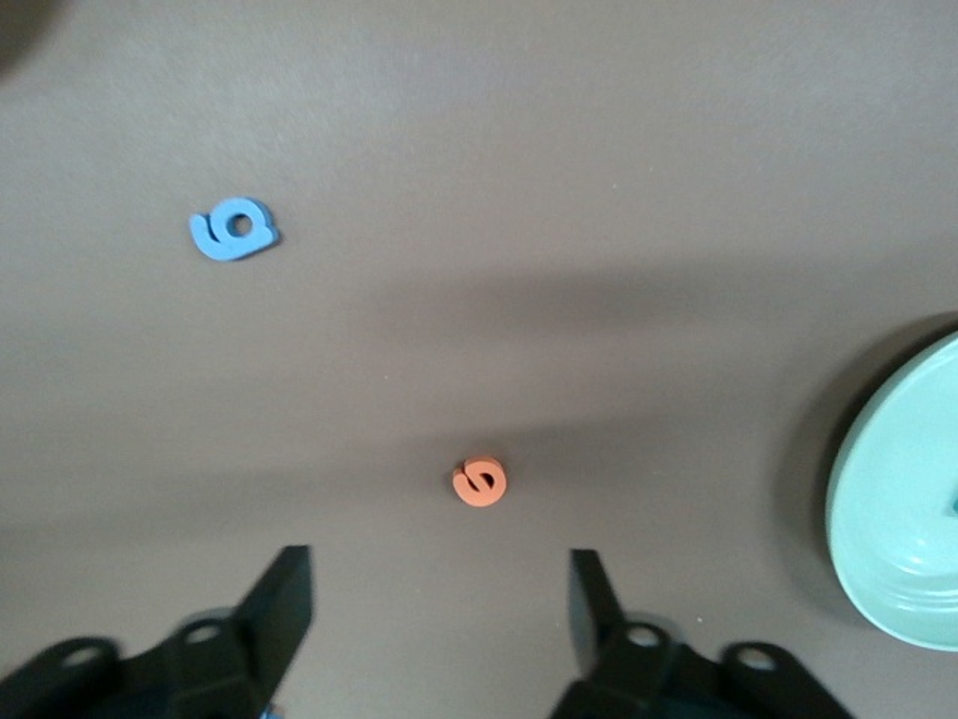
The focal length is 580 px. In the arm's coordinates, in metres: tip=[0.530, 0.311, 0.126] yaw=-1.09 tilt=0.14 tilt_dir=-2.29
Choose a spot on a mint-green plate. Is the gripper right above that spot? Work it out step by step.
Mint-green plate: at (892, 487)
Spot straight below the gripper: (444, 416)
Offset right in the picture ≈ 0.243 m
Offset up in the picture ≈ -0.049 m
Picture right, in the arm's axes = (cos(yaw), sin(yaw)) = (cos(-1.09), sin(-1.09)) = (0.462, -0.887)
Picture up, in the arm's axes = (-sin(yaw), cos(yaw)) = (0.887, 0.462)
Move = offset right × picture right + offset up × picture up = 0.243 × (0.462, -0.887) + (-0.049) × (0.887, 0.462) = (0.069, -0.238) m
Target = tip + move = (0.530, 0.311) + (0.069, -0.238) = (0.599, 0.073) m
Length of the move = √(0.069² + (-0.238)²) = 0.248 m
Lined up (within 0.02 m)? 0.248 ≥ 0.02, so no
